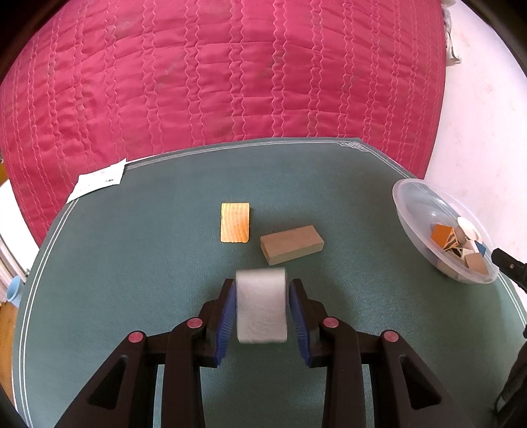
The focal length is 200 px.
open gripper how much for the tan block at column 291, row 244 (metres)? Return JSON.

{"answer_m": 0.030}

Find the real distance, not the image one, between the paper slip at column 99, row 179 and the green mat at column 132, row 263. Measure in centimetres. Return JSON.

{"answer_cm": 28.9}

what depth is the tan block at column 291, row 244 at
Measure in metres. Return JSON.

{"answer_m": 0.194}

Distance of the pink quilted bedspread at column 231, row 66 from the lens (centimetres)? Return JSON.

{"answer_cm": 34.3}

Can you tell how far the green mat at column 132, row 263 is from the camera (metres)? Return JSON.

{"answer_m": 0.186}

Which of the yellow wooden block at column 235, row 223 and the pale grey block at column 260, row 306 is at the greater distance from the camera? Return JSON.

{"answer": "yellow wooden block"}

